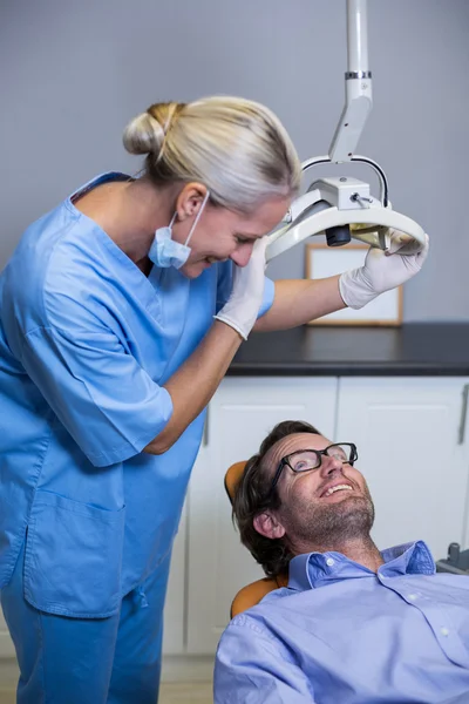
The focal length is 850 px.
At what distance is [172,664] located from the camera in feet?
8.11

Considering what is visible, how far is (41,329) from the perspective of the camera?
1.26 meters

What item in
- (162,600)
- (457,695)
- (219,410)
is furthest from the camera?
(219,410)

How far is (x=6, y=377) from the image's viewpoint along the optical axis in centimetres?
144

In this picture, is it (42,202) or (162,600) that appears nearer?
(162,600)

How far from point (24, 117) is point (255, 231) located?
142 cm

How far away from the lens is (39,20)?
7.84ft

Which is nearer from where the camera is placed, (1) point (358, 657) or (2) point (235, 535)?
(1) point (358, 657)

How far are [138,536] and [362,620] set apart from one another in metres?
0.43

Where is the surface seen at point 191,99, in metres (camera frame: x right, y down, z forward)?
(-0.13, -0.74, 2.49)

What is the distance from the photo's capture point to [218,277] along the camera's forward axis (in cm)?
167

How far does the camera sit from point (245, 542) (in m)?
1.74

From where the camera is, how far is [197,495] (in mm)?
2293

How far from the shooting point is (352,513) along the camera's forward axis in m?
1.58

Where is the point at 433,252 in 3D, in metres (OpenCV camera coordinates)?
(0.63, -0.31, 2.69)

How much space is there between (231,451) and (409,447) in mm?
492

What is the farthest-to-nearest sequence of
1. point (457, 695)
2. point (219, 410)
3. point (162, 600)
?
point (219, 410) → point (162, 600) → point (457, 695)

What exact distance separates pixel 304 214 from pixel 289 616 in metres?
0.70

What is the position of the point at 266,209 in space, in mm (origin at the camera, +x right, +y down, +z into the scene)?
(48, -212, 1268)

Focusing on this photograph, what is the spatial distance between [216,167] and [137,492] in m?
0.63

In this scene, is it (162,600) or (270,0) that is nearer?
(162,600)

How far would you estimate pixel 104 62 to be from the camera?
245 centimetres

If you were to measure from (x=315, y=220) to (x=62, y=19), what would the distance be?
135 centimetres
